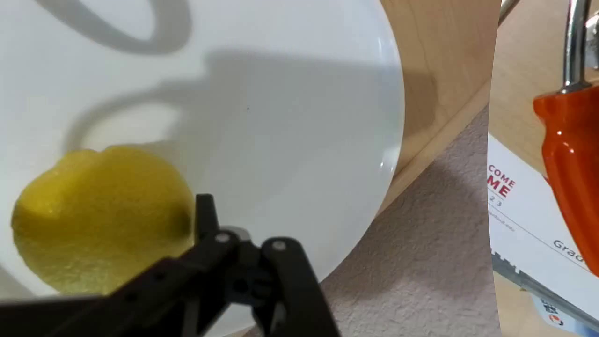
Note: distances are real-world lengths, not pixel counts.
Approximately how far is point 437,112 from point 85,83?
21.2cm

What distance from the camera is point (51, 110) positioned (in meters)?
0.19

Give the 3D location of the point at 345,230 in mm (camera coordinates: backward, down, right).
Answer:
(-224, 39, 30)

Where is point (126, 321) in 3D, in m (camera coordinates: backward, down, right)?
(-0.081, 0.036, -0.041)

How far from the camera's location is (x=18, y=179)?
0.649ft

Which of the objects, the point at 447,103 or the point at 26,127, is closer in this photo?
the point at 26,127

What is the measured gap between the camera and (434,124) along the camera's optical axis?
22.8cm

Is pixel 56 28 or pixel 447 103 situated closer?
pixel 56 28

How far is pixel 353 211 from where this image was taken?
0.22 meters

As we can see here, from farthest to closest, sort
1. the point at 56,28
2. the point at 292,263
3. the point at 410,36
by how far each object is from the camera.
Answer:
the point at 410,36, the point at 56,28, the point at 292,263

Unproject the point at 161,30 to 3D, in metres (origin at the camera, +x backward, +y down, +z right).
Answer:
(-0.186, -0.076, -0.075)

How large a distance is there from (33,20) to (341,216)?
0.20 metres

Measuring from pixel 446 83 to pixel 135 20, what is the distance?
187 millimetres

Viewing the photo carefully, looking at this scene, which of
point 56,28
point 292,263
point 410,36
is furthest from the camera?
point 410,36

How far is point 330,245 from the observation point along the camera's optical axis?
22.6 centimetres

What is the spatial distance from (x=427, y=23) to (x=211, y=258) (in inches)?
7.32

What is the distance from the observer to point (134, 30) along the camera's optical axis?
184mm

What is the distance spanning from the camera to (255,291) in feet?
0.34

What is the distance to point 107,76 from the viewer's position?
0.19 metres

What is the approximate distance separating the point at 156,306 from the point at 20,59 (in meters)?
0.17

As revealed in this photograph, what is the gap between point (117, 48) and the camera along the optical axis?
186 millimetres
